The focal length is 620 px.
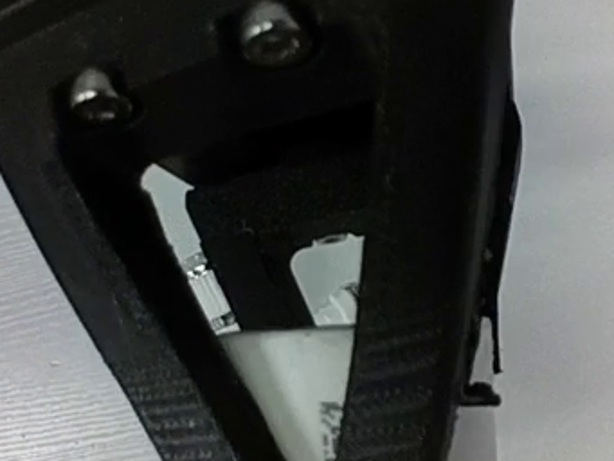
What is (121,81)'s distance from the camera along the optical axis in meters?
0.06

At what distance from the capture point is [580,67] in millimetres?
384

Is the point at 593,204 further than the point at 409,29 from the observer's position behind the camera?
Yes

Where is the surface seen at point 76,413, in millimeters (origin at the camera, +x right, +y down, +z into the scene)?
(-122, 96, 304)

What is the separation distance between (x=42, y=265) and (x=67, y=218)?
27.9cm

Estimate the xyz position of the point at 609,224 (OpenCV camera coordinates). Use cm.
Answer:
(19.2, -0.3, 36.3)

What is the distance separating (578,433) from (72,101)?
0.35 m

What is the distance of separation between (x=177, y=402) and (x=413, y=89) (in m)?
0.04

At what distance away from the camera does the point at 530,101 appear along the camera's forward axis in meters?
0.37

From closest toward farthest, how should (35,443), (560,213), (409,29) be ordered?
(409,29), (35,443), (560,213)

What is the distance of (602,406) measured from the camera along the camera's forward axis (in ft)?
1.11

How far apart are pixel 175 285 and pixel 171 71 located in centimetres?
2.4

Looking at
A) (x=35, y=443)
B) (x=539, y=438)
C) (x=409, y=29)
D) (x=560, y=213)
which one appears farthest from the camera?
(x=560, y=213)

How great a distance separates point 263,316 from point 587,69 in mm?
356

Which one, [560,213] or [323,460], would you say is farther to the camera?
[560,213]

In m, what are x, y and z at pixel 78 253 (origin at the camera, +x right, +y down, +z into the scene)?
(-0.025, 0.003, 0.065)

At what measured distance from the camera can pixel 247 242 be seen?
0.12m

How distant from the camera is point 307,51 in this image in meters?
0.06

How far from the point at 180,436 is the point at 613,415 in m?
0.35

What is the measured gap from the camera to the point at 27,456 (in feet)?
0.97

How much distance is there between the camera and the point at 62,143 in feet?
0.21

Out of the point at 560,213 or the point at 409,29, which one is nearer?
the point at 409,29

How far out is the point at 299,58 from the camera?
0.200 feet
